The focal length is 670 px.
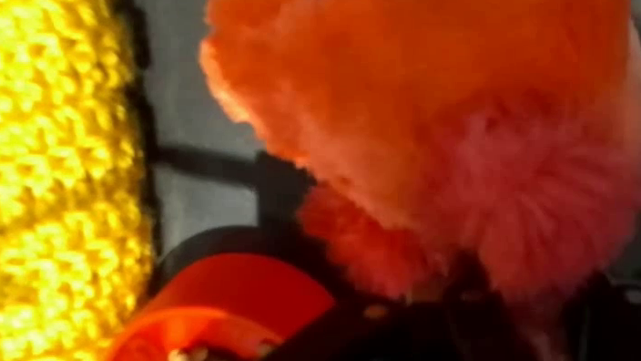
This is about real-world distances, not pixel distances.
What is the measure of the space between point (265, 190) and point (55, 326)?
0.211ft

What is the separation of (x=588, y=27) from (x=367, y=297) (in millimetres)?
67

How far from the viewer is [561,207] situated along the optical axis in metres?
0.124

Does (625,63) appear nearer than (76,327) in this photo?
Yes

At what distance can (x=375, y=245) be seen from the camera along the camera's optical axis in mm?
140

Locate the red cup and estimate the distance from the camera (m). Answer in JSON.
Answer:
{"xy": [257, 284], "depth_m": 0.175}

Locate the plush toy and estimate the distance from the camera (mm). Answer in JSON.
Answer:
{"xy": [434, 56], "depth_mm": 125}

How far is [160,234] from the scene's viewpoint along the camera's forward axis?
203 millimetres

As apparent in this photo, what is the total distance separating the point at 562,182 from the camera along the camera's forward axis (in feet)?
0.408

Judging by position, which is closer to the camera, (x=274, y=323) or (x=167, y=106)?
(x=274, y=323)

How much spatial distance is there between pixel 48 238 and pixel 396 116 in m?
0.098

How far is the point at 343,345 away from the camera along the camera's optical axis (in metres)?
0.109

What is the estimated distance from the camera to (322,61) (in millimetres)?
129

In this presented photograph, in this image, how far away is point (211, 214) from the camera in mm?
200

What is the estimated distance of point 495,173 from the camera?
4.88 inches

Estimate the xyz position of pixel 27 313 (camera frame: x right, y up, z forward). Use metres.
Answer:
(-0.072, -0.033, 0.175)

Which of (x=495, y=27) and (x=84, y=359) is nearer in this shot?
(x=495, y=27)

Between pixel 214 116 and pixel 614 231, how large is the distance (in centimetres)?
11.6

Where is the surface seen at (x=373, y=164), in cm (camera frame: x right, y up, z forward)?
(1.0, 0.3, 12.9)
